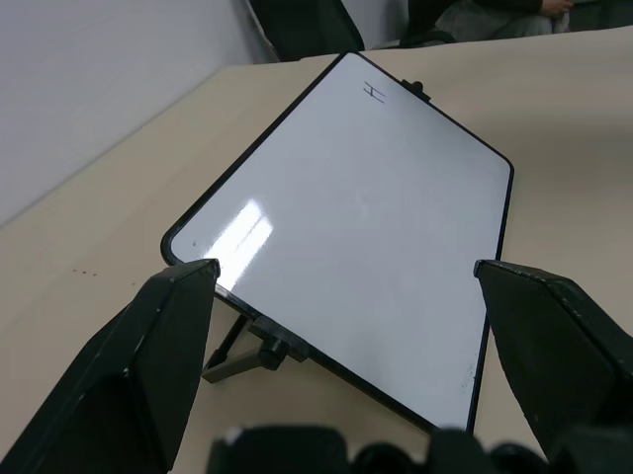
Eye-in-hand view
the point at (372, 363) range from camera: 19.2 centimeters
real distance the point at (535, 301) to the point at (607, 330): 1.4 centimeters
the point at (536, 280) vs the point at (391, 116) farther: the point at (391, 116)
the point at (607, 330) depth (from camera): 6.5 centimeters
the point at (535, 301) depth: 7.7 centimeters
